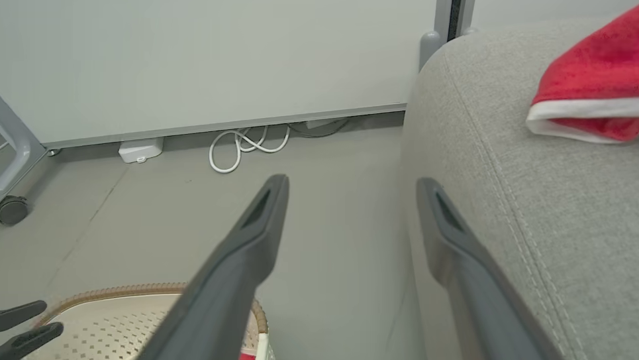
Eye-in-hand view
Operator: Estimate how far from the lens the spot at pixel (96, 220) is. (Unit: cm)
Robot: Roughly 71.9 centimetres
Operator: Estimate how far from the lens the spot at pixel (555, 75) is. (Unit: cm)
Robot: Roughly 18.7 centimetres
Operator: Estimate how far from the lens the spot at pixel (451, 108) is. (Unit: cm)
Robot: Roughly 28.7 centimetres
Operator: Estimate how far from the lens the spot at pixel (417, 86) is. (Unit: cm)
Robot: Roughly 38.9 centimetres
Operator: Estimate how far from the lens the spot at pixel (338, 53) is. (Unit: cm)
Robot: Roughly 64.3 centimetres
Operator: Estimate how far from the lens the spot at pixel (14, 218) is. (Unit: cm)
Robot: Roughly 74.5 centimetres
